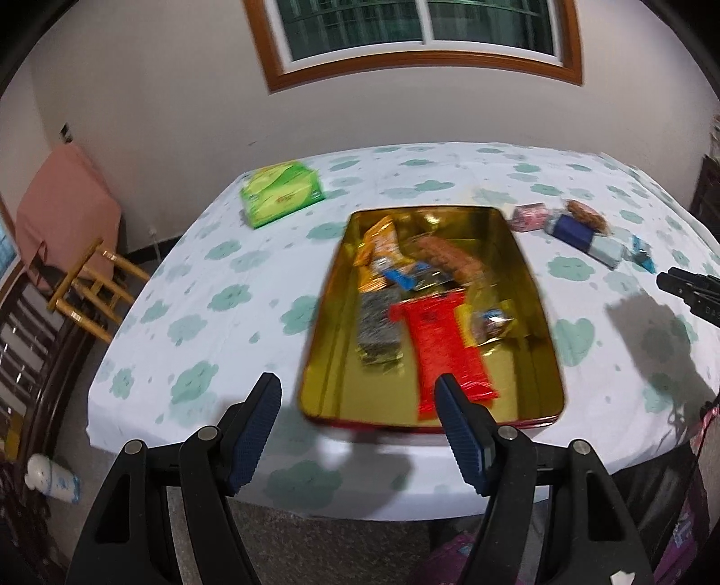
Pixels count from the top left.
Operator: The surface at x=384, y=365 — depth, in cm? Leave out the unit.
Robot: 23.1
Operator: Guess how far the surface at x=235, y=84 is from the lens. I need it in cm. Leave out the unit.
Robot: 94.2
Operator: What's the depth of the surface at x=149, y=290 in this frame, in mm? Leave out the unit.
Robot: 396
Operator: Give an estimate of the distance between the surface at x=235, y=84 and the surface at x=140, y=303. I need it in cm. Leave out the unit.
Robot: 125.0
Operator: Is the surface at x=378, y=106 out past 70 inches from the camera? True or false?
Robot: False
